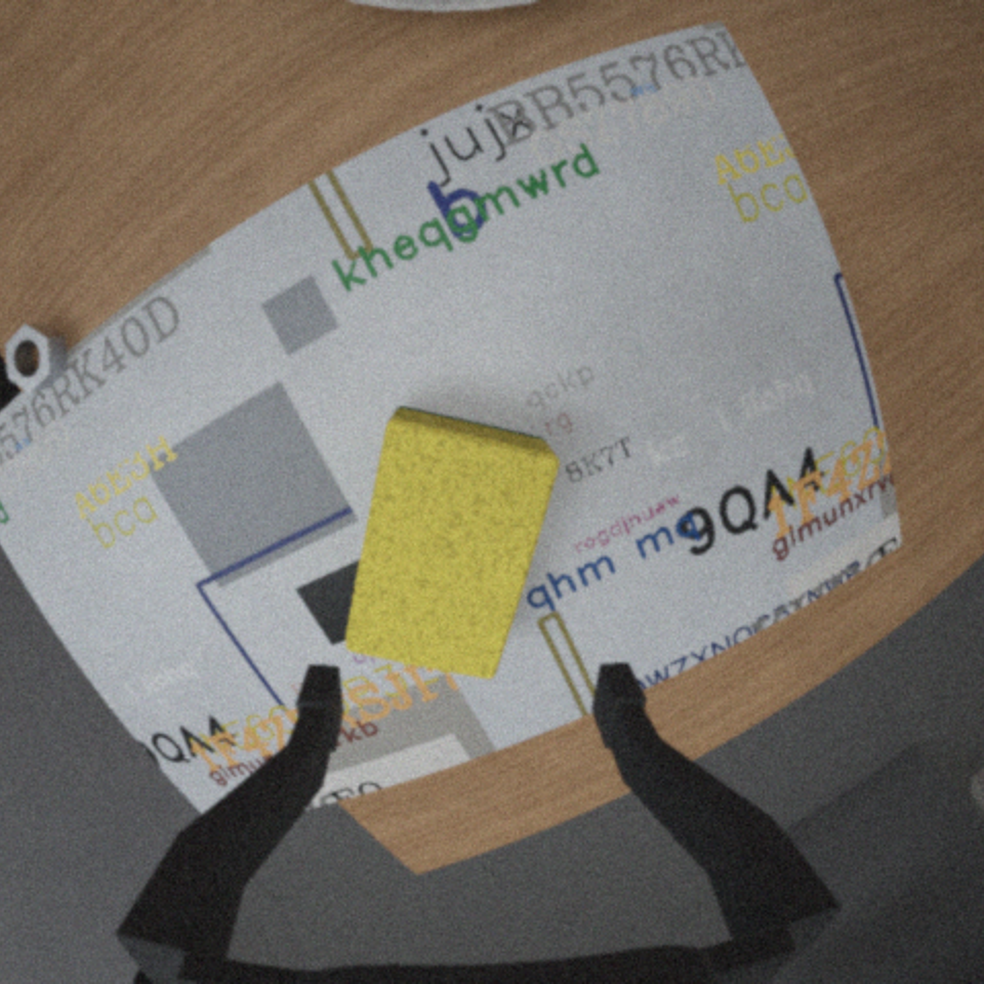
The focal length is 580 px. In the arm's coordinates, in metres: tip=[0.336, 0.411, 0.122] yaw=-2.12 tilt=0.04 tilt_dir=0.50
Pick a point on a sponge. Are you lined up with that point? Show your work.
Sponge: pixel (447, 542)
Going straight down, the gripper lands at: (464, 546)
Offset right in the image ≈ -0.007 m
Offset up in the image ≈ 0.002 m
Image right, in the arm's axes = (cos(yaw), sin(yaw)) = (cos(-2.12), sin(-2.12)) = (-0.522, -0.853)
Image up, in the arm's axes = (-sin(yaw), cos(yaw)) = (0.853, -0.522)
Move = offset right × image right + offset up × image up = -0.007 × (-0.522, -0.853) + 0.002 × (0.853, -0.522) = (0.005, 0.005) m
Goal = tip + move = (0.336, 0.411) + (0.005, 0.005) = (0.341, 0.416) m
Distance to move = √(0.005² + 0.005²) = 0.007 m
Lined up (within 0.02 m)? 0.007 < 0.02, so yes
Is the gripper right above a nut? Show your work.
Nut: pixel (25, 363)
Going straight down, the gripper lands at: (464, 546)
Offset right in the image ≈ -0.238 m
Offset up in the image ≈ 0.084 m
Image right, in the arm's axes = (cos(yaw), sin(yaw)) = (cos(-2.12), sin(-2.12)) = (-0.522, -0.853)
Image up, in the arm's axes = (-sin(yaw), cos(yaw)) = (0.853, -0.522)
Move = offset right × image right + offset up × image up = -0.238 × (-0.522, -0.853) + 0.084 × (0.853, -0.522) = (0.196, 0.159) m
Goal = tip + move = (0.336, 0.411) + (0.196, 0.159) = (0.532, 0.570) m
Distance to move = √(0.196² + 0.159²) = 0.252 m
Lined up (within 0.02 m)? 0.252 ≥ 0.02, so no
